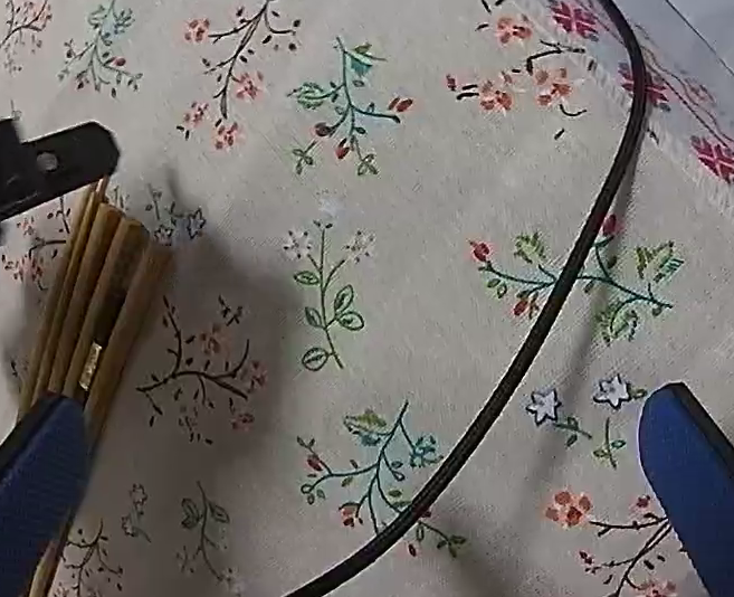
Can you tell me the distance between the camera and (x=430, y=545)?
7.49 inches

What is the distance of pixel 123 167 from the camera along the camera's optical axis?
9.83 inches

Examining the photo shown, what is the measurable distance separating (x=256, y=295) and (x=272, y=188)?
3.5 centimetres

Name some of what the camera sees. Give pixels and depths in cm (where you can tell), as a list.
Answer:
- chopsticks [97, 295]: 24.7 cm
- black cable [563, 283]
- tablecloth [377, 93]: 19.6 cm

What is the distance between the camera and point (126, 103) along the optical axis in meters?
0.251

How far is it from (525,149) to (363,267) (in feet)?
0.192

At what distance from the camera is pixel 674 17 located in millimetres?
400

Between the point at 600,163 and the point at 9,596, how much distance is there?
0.522 feet

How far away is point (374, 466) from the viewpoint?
19.9cm

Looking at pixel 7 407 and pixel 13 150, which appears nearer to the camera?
pixel 13 150

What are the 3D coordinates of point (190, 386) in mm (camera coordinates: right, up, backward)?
(-61, -31, -234)

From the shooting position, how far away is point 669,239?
6.27 inches

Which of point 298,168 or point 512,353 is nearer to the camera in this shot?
point 512,353

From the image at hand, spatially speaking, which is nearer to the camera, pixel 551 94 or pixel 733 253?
pixel 733 253

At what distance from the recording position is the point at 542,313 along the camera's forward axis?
0.175 m

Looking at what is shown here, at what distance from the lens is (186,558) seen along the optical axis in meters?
0.234

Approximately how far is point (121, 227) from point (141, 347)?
0.147ft

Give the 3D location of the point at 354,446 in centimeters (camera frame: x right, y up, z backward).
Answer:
(-0.4, -4.4, -20.2)
